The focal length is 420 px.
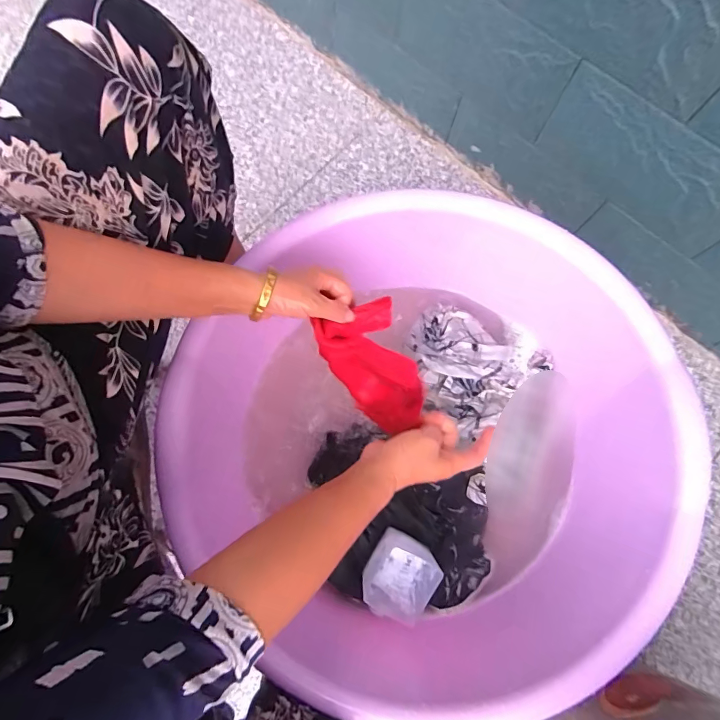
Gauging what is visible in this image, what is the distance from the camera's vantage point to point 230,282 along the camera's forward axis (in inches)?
15.28

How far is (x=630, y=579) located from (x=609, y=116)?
1.773ft

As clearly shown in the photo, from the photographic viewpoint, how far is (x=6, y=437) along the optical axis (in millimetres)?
240

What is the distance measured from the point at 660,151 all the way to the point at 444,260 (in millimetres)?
278

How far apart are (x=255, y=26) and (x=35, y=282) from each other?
2.528ft

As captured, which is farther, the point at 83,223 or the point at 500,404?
the point at 500,404

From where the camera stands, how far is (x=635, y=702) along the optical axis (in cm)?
40.8

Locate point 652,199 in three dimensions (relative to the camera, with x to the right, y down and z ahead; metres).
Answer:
(0.386, -0.212, 0.580)

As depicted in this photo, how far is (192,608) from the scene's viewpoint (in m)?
0.268

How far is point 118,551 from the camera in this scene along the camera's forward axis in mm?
340

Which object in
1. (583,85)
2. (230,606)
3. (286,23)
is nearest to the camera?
(230,606)

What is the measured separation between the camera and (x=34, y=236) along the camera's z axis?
0.295 meters

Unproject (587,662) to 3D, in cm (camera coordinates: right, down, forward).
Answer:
(21.8, 29.3, 40.3)

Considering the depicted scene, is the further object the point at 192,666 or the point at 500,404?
the point at 500,404

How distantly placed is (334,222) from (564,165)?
36.9 centimetres

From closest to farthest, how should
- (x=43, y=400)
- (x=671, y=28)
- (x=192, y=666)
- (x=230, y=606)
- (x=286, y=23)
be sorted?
(x=192, y=666)
(x=230, y=606)
(x=43, y=400)
(x=671, y=28)
(x=286, y=23)

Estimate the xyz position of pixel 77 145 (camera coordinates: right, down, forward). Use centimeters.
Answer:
(-21.3, -16.0, 31.0)

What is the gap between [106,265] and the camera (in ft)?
1.098

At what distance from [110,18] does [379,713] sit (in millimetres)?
607

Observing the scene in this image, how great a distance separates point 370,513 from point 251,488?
25.3 cm

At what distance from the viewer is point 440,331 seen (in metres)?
0.629

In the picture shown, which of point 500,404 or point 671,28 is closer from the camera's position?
point 671,28

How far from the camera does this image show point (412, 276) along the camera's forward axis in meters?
0.633
